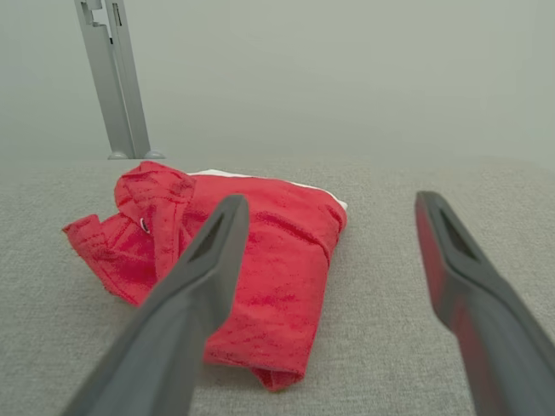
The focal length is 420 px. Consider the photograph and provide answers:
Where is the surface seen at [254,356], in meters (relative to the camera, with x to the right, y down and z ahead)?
(-0.012, 0.075, 0.221)

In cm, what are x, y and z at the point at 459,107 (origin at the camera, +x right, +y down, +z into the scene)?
(34.1, -18.8, 75.1)

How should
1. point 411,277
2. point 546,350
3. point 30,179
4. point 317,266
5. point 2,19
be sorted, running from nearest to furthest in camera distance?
point 546,350 < point 317,266 < point 411,277 < point 30,179 < point 2,19

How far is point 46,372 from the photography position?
25.0 cm

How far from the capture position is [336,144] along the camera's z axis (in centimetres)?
80.0

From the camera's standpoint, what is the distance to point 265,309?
23.8 cm

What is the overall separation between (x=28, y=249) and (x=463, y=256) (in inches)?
13.50

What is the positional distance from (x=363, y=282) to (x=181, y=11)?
0.57 metres

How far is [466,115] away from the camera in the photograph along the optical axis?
0.76m

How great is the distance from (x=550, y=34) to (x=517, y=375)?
2.691ft

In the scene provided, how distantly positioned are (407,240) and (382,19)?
1.577 ft

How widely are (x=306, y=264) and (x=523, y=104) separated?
697mm

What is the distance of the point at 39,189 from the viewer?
427 millimetres

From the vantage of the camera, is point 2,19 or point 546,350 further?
point 2,19

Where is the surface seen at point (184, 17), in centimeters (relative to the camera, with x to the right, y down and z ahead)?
(-15.4, -31.3, 68.0)

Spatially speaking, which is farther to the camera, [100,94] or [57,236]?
[100,94]

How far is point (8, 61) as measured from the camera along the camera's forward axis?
2.397 feet

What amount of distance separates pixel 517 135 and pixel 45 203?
0.79m

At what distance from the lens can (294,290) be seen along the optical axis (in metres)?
0.25

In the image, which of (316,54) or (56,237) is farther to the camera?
(316,54)

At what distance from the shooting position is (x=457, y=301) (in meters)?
0.08

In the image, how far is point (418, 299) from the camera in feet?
0.94

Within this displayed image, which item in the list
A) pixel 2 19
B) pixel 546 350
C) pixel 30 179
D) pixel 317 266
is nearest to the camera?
pixel 546 350
